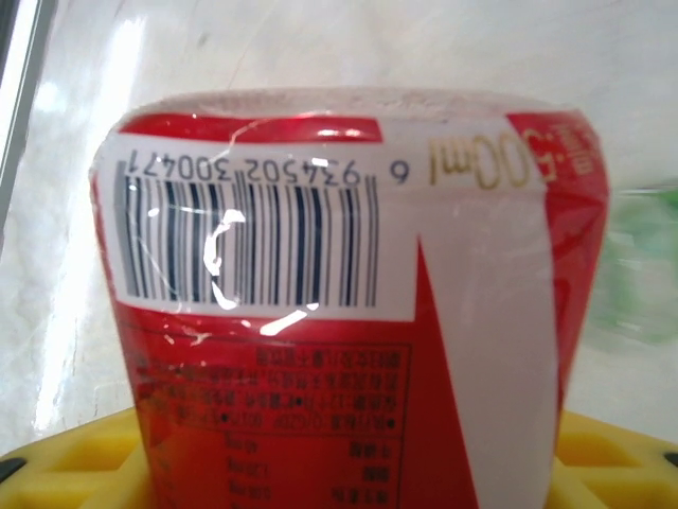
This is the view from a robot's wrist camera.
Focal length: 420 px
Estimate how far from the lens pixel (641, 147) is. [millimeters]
203 mm
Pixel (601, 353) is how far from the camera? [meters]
0.205 m
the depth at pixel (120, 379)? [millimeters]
165 mm
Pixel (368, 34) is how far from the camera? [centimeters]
17.5 cm
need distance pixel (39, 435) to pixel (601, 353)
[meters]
0.252 m
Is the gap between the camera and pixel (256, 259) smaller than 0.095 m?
yes
